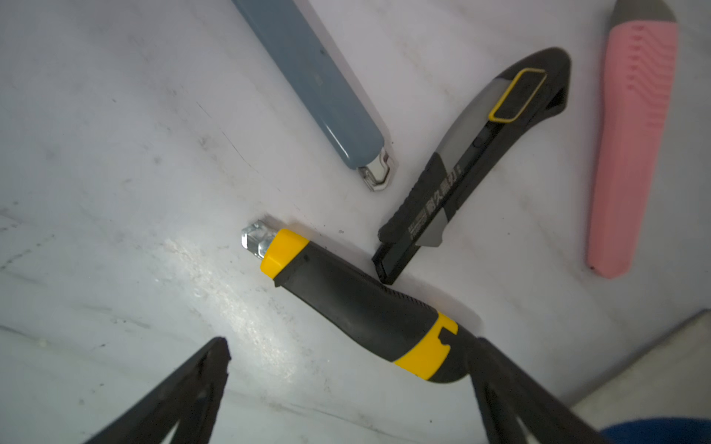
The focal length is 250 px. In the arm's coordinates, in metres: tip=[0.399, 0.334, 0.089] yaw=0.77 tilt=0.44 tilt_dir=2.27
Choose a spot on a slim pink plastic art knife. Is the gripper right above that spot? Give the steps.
Slim pink plastic art knife: at (640, 56)
Where the gripper would land: (346, 300)
Offset right in the picture ≈ 0.173 m
Offset up in the picture ≈ 0.136 m
Picture right, in the arm's axes = (cos(yaw), sin(yaw)) = (cos(0.77), sin(0.77)) = (0.718, 0.696)
Picture up, in the arm's axes = (-sin(yaw), cos(yaw)) = (-0.696, 0.718)
Move = offset right × picture right + offset up × picture up = 0.173 × (0.718, 0.696) + 0.136 × (-0.696, 0.718) = (0.030, 0.218) m
Goal = tip + move = (0.399, 0.334) + (0.030, 0.218) = (0.429, 0.552) m
Distance to move = √(0.030² + 0.218²) = 0.220 m
Lined up (within 0.02 m)? 0.220 ≥ 0.02, so no
